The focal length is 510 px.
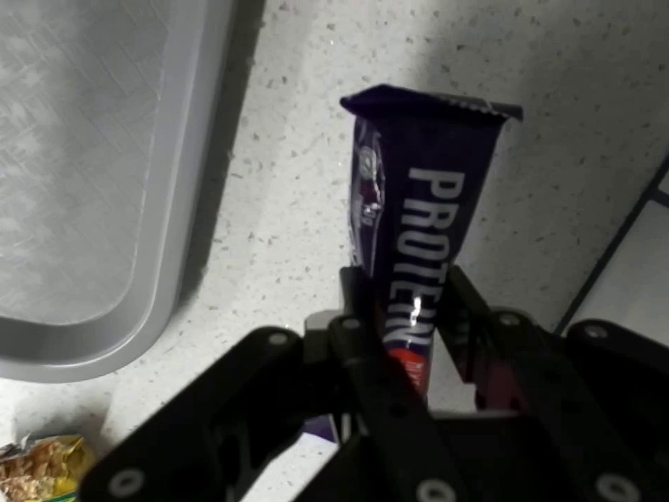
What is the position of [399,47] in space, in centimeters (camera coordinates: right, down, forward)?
(2.3, -7.4, 18.5)

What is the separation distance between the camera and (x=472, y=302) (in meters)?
0.14

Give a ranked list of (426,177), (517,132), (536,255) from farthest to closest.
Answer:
(536,255) > (517,132) > (426,177)

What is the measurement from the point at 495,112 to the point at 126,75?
0.13 m

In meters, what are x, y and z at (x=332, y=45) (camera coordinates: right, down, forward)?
(-0.001, -0.074, 0.182)

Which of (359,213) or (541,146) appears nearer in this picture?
(359,213)

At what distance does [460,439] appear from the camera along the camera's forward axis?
9.0 centimetres

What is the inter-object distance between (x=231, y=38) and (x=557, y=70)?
0.12m

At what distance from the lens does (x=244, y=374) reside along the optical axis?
0.11m

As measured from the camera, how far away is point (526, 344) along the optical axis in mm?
113

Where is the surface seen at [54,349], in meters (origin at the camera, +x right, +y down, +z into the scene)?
(-0.121, 0.043, 0.214)

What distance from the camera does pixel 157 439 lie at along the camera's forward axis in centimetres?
8.8

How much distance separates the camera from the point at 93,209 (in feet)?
0.65

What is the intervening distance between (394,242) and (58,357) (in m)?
0.16

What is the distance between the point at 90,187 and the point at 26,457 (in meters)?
0.14

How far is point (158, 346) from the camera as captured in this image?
0.764ft

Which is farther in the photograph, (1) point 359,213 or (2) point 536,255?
(2) point 536,255

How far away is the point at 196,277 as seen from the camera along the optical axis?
0.22 m

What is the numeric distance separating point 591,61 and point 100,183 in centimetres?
19.2

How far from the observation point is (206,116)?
0.563ft

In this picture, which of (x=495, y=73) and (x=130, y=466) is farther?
(x=495, y=73)

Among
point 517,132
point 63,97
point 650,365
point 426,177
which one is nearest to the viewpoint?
point 650,365
